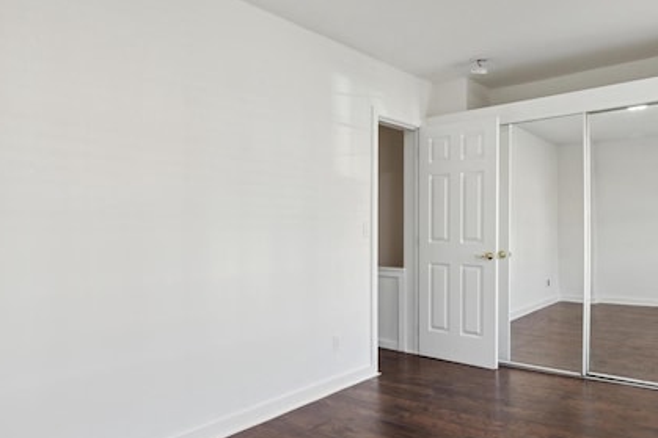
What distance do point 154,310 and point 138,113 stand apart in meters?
1.01

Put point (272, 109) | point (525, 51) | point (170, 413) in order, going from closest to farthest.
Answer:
point (170, 413) < point (272, 109) < point (525, 51)

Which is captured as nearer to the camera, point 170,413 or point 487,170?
point 170,413

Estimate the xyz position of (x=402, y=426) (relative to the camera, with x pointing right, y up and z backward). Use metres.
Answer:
(0.44, -1.25, -2.98)

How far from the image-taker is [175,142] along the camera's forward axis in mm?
2642

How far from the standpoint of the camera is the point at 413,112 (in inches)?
177

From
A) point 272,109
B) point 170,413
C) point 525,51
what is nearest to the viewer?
point 170,413

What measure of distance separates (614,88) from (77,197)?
12.4 feet

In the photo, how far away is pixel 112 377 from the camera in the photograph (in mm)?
2385

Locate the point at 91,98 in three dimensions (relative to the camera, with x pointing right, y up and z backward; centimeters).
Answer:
(-112, 57, -231)

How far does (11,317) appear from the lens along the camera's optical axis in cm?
206

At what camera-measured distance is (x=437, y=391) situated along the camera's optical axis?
3591 millimetres

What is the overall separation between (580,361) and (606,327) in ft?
1.21

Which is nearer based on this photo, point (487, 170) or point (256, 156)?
point (256, 156)

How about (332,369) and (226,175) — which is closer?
(226,175)

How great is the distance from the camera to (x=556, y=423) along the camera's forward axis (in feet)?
9.83

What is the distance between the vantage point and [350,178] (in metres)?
3.83

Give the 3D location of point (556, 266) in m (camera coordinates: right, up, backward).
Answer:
(1.99, -0.41, -4.29)

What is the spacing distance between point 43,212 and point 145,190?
49cm

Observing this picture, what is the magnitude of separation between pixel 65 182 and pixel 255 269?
4.02ft

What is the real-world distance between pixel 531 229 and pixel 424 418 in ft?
6.85

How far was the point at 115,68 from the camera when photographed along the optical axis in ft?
7.85

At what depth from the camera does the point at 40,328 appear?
2.14 metres
